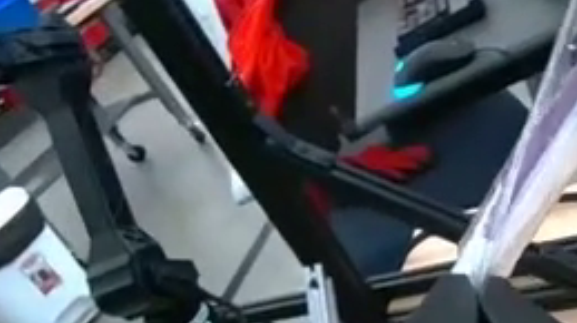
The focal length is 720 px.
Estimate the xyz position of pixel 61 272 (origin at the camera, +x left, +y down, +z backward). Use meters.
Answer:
(0.868, 0.437, -2.975)

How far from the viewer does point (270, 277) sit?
263.9cm

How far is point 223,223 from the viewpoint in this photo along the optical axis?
3217 millimetres

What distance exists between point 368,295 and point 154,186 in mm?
3431

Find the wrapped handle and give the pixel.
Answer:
(497, 232)

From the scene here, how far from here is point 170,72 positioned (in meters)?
0.591

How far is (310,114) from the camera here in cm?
161.5

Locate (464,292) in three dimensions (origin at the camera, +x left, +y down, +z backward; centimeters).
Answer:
(-2.4, 1.8, -9.4)

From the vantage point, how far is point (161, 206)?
12.395ft

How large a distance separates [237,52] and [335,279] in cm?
99.1

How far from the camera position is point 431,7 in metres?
1.150

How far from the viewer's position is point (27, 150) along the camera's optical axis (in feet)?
14.291

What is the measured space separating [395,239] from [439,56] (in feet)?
0.916

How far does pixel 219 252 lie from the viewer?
3021 mm

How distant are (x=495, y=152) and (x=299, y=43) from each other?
1.615ft
